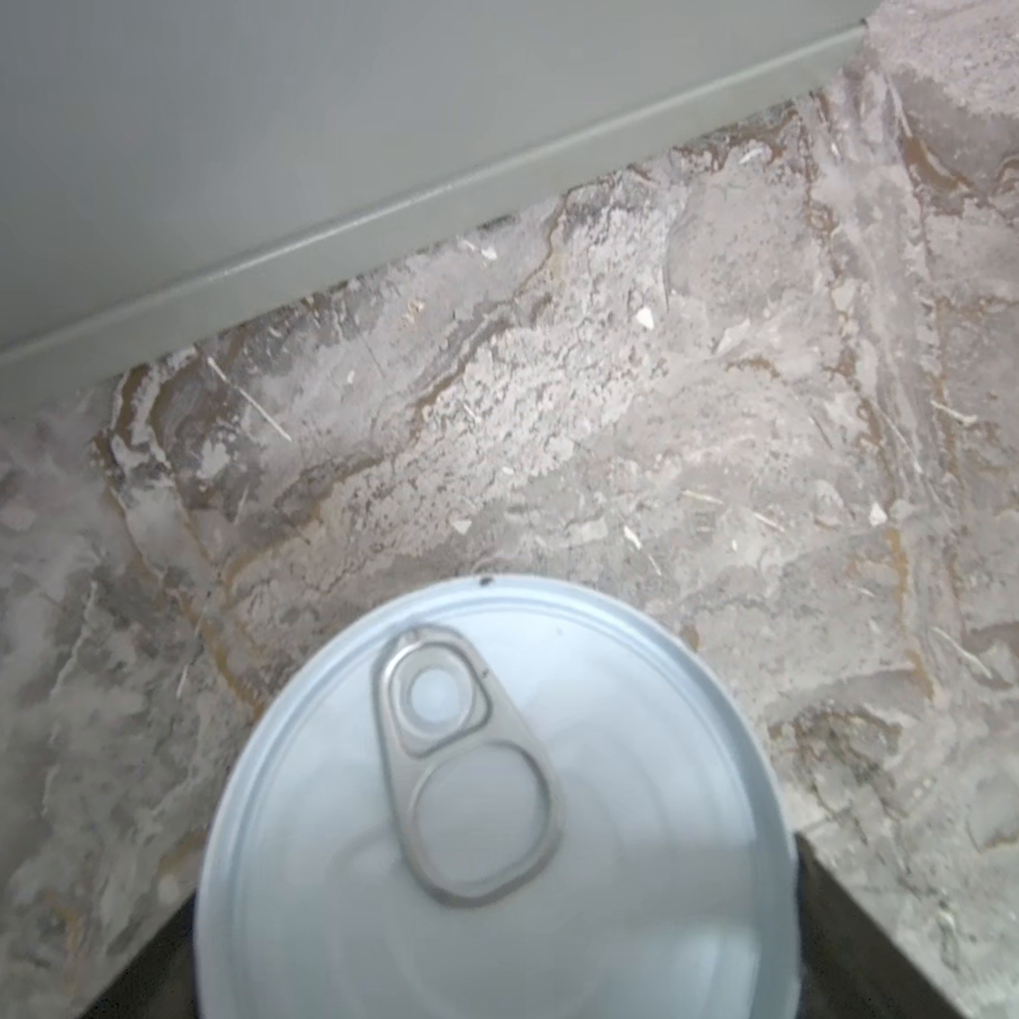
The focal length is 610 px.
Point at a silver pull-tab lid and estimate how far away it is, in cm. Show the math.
Pixel: (474, 793)
Endpoints: (387, 782), (538, 742)
Span in the image = sqrt((538 - 387)^2 + (782 - 742)^2) = 156 px
Physical span: about 2.0 cm
Depth = focal length * physical span / span in the image = 610 * 2.0 / 156 = 7.8 cm
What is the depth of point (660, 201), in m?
0.178
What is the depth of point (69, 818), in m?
0.123
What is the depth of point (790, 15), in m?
0.155
